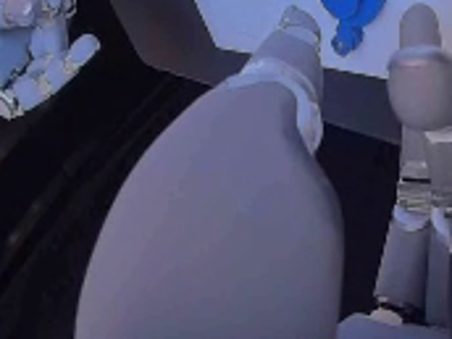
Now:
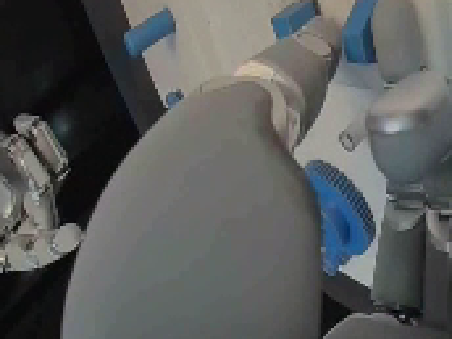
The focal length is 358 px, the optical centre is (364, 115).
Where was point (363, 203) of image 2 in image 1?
out of view
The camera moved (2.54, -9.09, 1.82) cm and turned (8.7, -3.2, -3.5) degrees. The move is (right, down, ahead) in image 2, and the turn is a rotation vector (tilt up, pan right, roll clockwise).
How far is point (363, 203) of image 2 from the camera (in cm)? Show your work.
Match in image 1: out of view, so can't triangulate
Depth by eye ~ 21.3 cm
